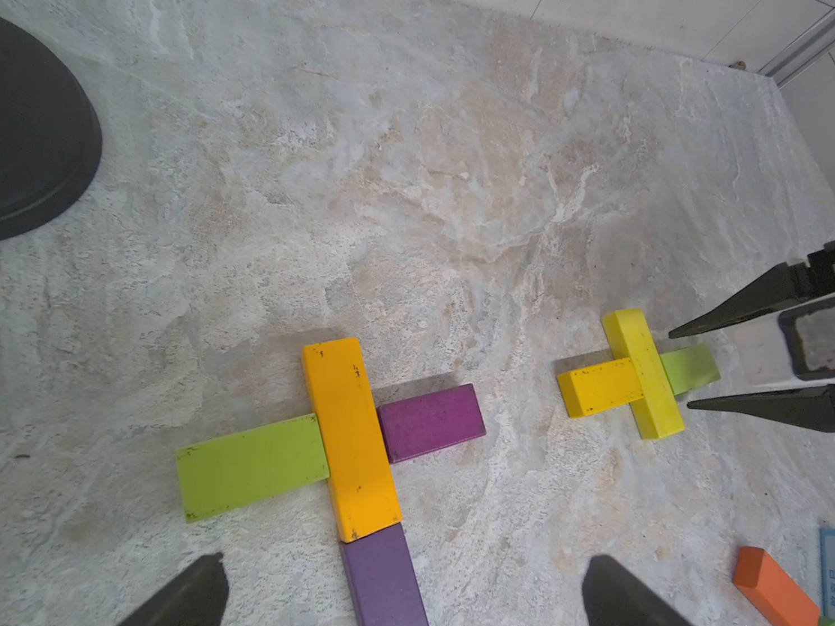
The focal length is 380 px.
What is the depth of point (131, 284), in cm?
17.9
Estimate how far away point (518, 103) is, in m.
0.320
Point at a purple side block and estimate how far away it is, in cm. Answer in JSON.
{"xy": [431, 423], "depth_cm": 19.9}
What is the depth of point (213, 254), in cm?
19.6
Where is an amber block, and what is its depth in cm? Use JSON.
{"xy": [350, 437], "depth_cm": 18.2}
